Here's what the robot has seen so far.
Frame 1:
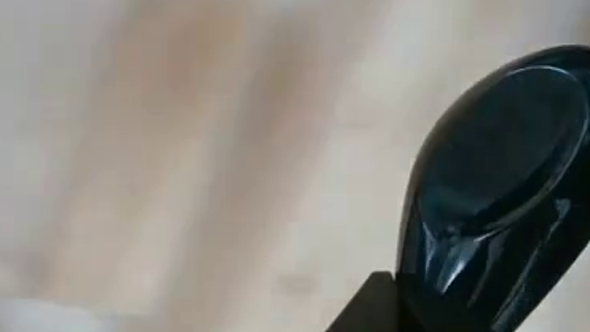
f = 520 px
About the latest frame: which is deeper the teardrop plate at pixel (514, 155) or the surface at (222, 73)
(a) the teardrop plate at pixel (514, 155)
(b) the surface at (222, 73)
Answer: b
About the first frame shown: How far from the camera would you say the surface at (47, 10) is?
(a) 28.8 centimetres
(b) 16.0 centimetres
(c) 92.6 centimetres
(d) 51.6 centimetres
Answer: b
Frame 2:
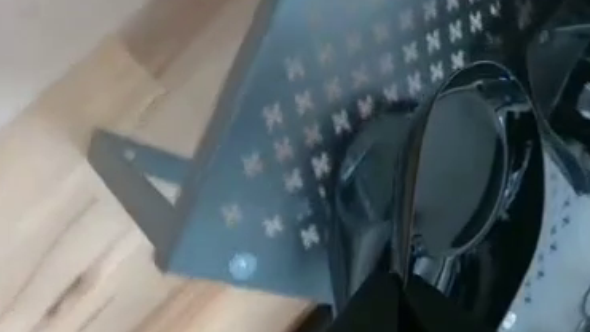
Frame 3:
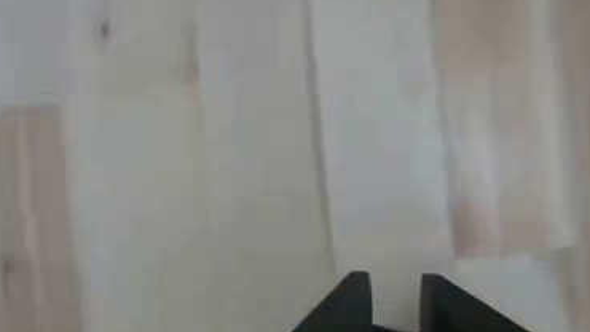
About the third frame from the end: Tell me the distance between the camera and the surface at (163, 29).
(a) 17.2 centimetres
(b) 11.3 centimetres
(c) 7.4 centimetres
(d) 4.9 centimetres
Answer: a
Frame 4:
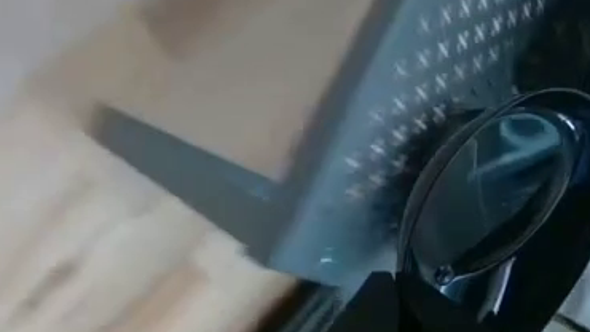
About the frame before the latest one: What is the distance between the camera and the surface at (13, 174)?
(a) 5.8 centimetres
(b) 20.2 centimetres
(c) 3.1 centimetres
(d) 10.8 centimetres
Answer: b
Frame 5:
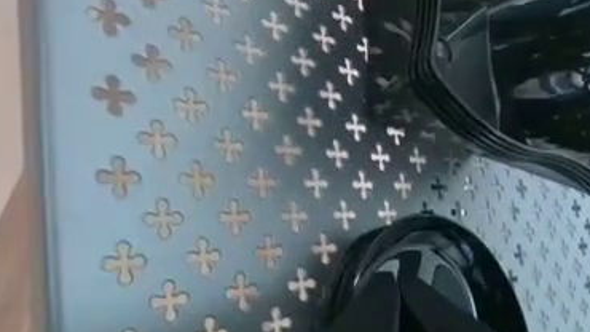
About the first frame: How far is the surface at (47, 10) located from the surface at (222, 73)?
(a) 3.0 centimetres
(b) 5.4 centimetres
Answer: b
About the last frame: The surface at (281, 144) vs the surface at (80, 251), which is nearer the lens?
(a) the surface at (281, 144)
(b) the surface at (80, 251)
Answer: b
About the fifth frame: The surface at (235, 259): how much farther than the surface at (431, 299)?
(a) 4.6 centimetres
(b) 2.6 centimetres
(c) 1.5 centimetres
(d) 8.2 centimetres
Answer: b
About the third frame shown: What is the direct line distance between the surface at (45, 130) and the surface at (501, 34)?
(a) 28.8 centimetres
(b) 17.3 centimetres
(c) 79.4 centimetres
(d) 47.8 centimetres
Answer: b
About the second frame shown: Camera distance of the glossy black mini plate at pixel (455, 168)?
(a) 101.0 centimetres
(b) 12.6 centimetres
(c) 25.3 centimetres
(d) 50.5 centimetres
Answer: b
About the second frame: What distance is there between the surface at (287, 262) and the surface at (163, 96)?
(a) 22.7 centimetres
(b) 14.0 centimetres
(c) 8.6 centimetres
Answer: b
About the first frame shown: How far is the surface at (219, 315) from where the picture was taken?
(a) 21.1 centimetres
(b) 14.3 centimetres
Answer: a
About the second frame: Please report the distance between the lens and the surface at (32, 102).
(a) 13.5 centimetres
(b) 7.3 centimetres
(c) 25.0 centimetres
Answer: c
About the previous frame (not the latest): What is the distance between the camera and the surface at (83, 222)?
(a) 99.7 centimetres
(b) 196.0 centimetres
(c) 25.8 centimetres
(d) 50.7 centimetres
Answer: c
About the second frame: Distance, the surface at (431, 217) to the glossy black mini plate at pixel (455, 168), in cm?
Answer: 1.4 centimetres
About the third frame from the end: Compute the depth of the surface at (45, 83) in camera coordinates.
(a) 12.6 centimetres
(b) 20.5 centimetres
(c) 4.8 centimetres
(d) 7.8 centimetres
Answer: b
